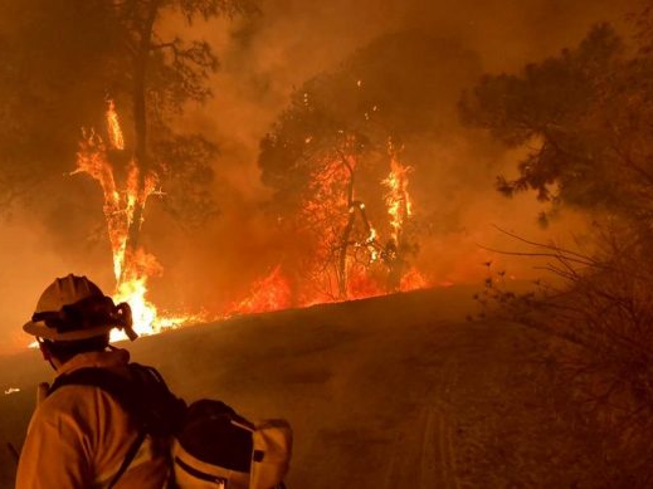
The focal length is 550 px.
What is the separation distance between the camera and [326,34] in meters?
26.7

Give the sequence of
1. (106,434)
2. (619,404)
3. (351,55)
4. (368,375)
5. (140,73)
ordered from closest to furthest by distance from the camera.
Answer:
(106,434) < (619,404) < (368,375) < (140,73) < (351,55)

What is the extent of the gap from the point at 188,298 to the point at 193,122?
796cm

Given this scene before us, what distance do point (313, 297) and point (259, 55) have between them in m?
12.2

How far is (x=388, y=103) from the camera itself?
2051cm

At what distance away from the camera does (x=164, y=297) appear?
23420mm

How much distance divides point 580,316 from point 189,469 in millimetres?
4795

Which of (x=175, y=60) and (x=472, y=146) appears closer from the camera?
(x=175, y=60)

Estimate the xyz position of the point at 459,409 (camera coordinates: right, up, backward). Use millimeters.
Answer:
(1499, -1857, -6222)

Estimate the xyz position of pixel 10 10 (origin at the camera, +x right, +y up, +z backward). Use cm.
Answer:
(-1051, 779, -1781)

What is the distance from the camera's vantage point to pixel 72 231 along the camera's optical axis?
22546 mm

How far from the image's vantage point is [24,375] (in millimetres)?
12390

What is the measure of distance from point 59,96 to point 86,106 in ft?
3.08

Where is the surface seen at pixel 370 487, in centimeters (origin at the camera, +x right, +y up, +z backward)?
(39, -219, -494)

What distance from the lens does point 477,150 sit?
24034 millimetres

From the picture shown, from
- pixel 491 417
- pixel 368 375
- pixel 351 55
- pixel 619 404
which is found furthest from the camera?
pixel 351 55

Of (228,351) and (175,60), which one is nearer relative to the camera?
(228,351)

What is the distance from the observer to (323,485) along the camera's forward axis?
508 cm

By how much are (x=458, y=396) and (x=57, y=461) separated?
5.59m

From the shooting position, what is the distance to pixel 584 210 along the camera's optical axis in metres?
11.6

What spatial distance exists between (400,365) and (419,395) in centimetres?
122

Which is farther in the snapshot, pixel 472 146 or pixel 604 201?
pixel 472 146

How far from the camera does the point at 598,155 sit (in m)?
9.85
